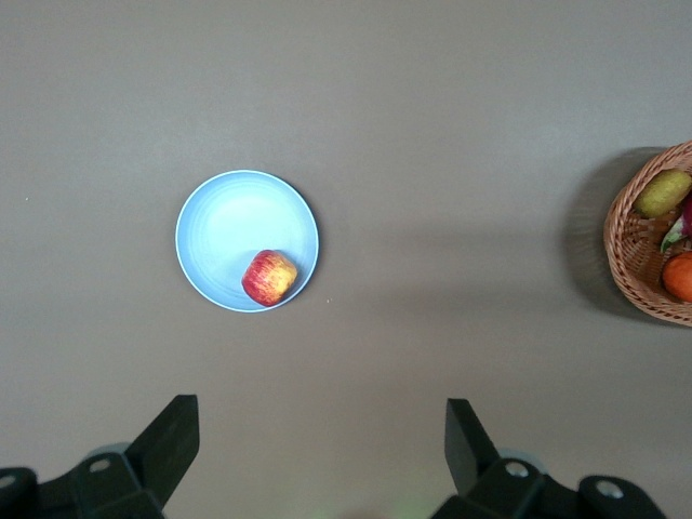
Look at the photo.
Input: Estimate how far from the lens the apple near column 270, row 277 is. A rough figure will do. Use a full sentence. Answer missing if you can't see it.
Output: Measured from the camera, the apple near column 270, row 277 is 0.54 m away.
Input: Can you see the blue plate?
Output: yes
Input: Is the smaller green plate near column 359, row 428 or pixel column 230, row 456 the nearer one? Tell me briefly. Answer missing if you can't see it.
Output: missing
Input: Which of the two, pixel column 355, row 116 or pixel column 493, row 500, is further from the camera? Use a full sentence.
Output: As for pixel column 355, row 116 and pixel column 493, row 500, the farther away is pixel column 355, row 116.
